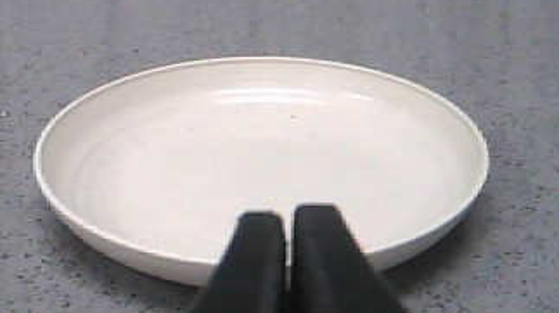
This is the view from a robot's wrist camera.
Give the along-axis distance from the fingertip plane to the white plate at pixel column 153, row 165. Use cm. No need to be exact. roughly 25 centimeters
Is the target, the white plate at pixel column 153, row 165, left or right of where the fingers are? left
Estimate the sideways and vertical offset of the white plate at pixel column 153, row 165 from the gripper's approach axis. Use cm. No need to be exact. 6 centimeters to the left, 12 centimeters down
